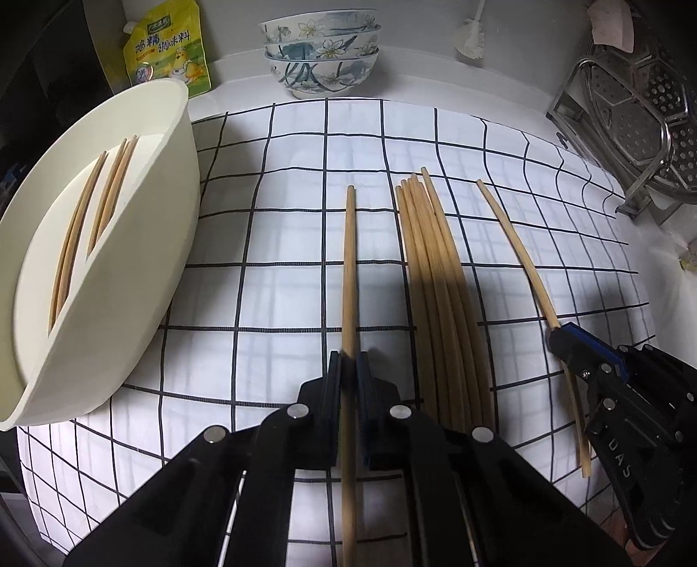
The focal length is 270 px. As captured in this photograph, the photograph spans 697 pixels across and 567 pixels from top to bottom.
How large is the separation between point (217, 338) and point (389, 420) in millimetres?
102

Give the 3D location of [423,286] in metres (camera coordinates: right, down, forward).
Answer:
(0.042, -0.003, 0.146)

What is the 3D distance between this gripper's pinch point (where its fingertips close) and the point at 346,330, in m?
0.02

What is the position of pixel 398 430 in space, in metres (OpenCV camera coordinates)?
(0.015, 0.041, 0.072)

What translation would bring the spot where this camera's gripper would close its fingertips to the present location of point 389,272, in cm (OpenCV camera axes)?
(2.4, -4.6, 2.0)

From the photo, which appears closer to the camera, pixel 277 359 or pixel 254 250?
pixel 277 359

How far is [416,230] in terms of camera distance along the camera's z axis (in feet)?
0.52

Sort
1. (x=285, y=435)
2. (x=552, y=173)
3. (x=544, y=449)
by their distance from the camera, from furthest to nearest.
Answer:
(x=552, y=173), (x=544, y=449), (x=285, y=435)

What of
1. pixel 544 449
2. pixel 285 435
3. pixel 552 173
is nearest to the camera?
pixel 285 435

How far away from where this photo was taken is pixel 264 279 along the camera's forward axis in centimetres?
14.5

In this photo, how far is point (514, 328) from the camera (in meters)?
0.14

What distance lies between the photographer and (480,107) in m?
0.26

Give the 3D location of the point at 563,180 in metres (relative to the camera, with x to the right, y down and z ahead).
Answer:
(0.226, -0.118, 0.194)

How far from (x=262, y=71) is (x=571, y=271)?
1.394 feet

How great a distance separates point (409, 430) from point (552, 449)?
13.6 centimetres

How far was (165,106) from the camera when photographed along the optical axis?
138mm

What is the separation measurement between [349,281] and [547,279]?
0.15 metres

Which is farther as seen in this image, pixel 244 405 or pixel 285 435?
pixel 244 405

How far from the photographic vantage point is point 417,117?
186mm

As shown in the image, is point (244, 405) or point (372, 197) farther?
point (372, 197)

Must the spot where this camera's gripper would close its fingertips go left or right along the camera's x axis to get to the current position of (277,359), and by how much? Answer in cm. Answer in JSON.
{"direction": "left", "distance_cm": 3.6}

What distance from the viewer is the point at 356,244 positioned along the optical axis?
15.6 centimetres

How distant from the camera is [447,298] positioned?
0.466 feet

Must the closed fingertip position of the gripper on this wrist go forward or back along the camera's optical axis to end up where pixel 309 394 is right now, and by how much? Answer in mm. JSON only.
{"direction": "back", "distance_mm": 41}

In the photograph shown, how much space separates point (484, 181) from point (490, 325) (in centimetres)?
12.6

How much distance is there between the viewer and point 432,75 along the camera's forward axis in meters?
0.27

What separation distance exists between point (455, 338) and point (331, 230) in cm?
9.6
